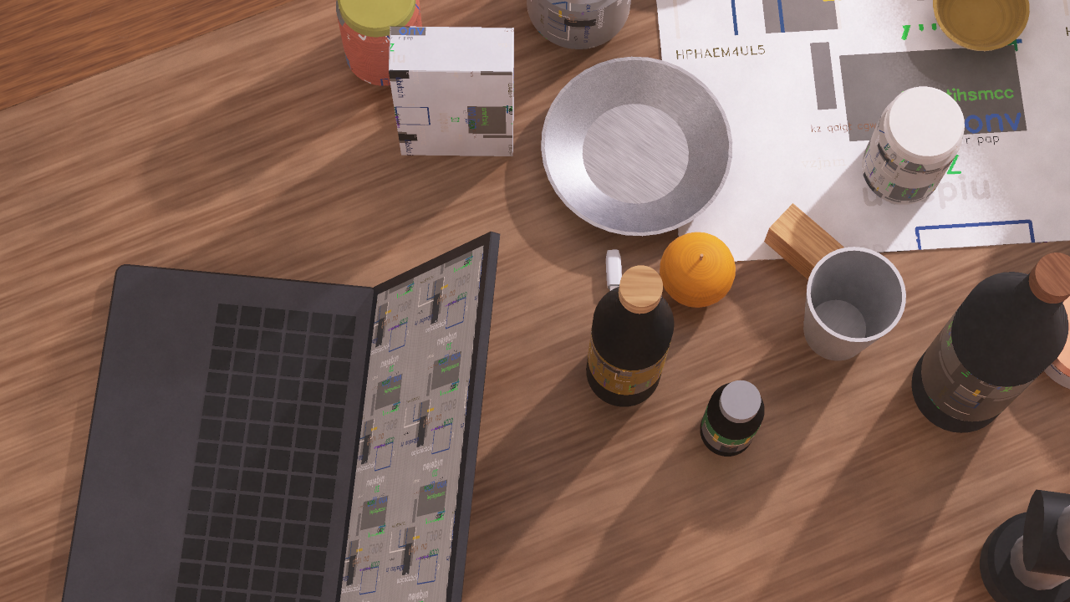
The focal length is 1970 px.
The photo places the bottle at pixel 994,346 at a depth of 138 cm.
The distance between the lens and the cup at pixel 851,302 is 159 cm.
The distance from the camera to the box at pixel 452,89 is 150 cm.
